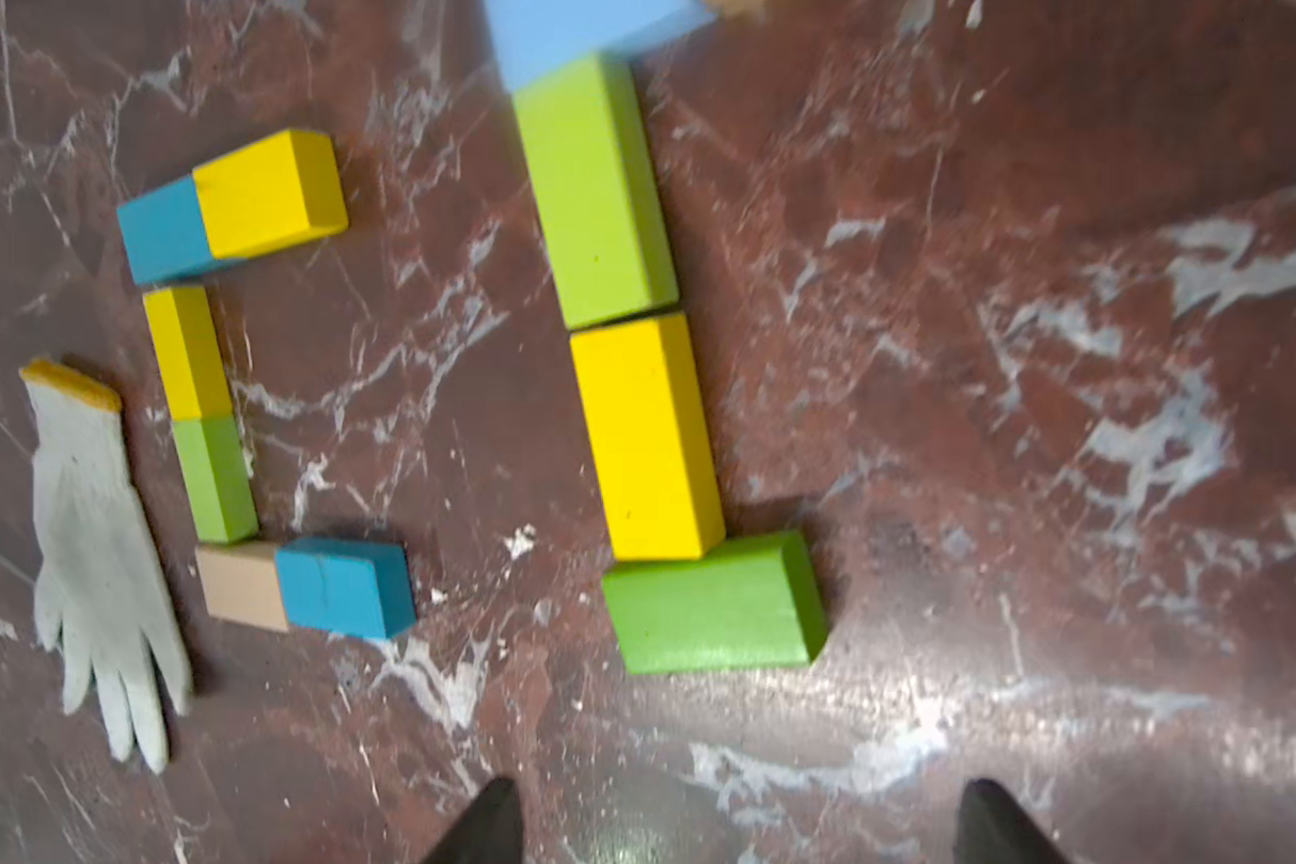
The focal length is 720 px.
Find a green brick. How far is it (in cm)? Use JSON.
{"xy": [728, 609], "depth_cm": 19.0}
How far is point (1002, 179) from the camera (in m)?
0.156
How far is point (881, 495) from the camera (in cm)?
18.2
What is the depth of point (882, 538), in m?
0.184
